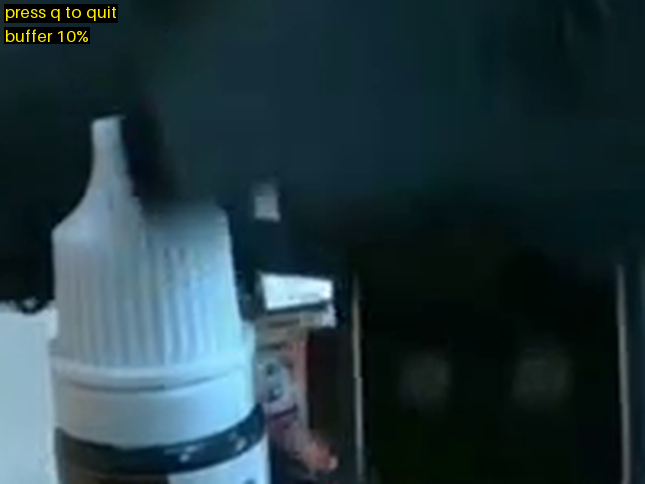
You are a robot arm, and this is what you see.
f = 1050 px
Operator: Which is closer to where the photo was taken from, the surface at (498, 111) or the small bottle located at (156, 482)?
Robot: The small bottle located at (156, 482)
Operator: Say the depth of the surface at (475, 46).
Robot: 4.1 inches
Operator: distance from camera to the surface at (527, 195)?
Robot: 4.4 inches
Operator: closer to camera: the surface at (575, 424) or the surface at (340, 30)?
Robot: The surface at (340, 30)
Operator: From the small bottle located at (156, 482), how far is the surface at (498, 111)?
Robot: 1.9 inches
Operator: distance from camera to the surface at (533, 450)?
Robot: 6.6 inches
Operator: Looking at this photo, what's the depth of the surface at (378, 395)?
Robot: 7.0 inches
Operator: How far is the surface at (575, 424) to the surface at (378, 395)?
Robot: 1.2 inches
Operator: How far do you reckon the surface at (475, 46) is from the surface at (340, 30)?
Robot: 0.7 inches
